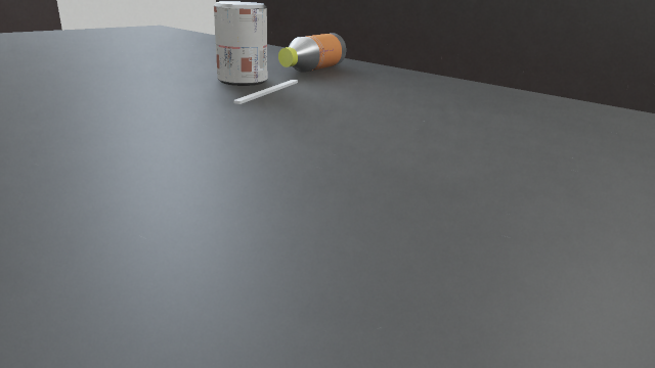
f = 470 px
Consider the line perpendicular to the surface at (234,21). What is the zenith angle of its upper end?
Around 90°
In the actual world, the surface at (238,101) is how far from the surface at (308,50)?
Around 22 centimetres
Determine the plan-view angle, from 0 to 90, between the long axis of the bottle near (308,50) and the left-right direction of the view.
Around 56°
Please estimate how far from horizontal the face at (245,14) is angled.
Around 90°
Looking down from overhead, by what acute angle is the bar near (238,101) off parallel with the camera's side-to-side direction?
Around 66°
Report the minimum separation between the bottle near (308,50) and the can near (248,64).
Around 4 centimetres
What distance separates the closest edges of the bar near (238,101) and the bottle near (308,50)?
Around 4 centimetres
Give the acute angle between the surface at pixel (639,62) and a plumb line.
Around 0°
